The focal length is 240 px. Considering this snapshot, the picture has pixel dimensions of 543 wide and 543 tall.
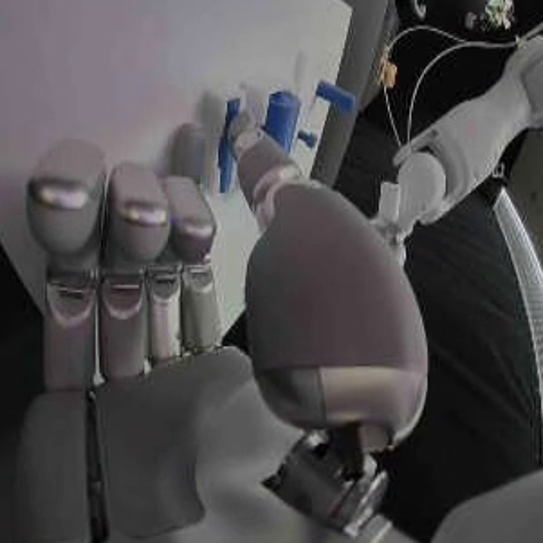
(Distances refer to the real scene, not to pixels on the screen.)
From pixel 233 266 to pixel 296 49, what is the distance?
18.9 cm

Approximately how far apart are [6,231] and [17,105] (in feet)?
0.13

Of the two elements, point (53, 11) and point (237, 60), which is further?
point (237, 60)

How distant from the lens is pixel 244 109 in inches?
5.88

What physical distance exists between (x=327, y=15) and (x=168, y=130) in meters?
0.20

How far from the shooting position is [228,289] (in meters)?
0.30

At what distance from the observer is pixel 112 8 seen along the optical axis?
0.165 ft

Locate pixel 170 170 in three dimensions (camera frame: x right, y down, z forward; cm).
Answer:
(-5.5, -4.4, 12.0)

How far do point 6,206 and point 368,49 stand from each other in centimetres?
63.3

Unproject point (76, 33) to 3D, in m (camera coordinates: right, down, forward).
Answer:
(-0.062, -0.061, 0.045)

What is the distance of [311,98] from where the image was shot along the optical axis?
0.24m

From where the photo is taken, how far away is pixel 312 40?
0.19 metres

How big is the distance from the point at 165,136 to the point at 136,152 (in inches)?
0.69

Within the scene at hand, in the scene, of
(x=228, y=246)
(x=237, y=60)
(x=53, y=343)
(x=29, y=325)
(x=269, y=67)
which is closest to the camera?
(x=53, y=343)

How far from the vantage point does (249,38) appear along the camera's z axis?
11.8cm

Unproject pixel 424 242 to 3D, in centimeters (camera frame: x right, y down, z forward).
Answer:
(111.7, -11.7, 162.0)

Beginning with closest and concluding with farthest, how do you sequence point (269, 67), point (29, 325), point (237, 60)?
point (29, 325), point (237, 60), point (269, 67)

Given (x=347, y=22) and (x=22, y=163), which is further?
(x=347, y=22)

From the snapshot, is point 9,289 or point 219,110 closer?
point 9,289

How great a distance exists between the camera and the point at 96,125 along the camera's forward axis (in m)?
0.07

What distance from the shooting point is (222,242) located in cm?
21.6

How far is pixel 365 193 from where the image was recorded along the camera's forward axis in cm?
172.1

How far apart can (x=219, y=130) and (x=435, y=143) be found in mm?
425
